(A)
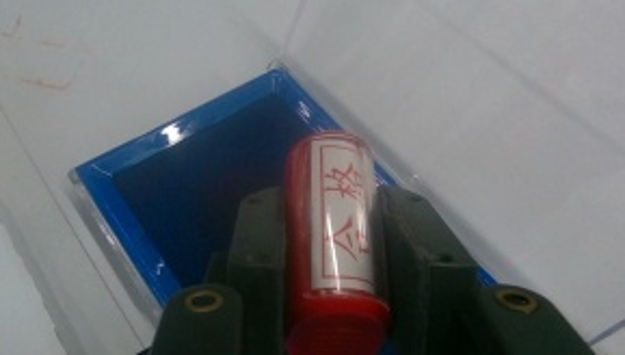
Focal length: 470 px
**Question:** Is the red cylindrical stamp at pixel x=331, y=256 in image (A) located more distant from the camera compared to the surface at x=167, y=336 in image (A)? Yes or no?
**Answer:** yes

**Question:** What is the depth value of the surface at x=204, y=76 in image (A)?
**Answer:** 197 millimetres

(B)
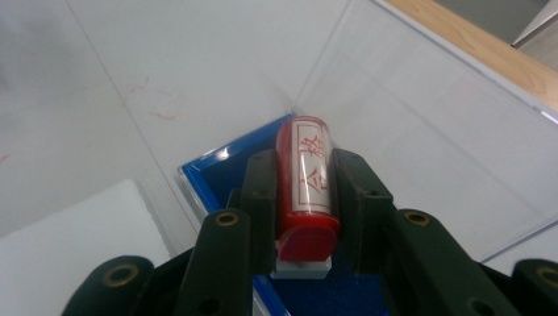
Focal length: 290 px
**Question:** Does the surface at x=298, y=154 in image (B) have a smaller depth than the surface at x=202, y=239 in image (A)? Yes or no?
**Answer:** yes

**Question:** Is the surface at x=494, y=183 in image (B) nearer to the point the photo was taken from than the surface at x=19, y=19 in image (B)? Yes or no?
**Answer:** yes

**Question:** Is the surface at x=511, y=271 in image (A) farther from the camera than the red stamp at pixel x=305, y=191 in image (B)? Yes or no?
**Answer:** yes

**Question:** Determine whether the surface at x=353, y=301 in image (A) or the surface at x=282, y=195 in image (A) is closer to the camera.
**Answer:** the surface at x=353, y=301 in image (A)

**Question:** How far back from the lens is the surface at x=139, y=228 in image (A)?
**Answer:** 139 millimetres

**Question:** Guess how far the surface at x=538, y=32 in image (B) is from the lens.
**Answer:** 1508 millimetres

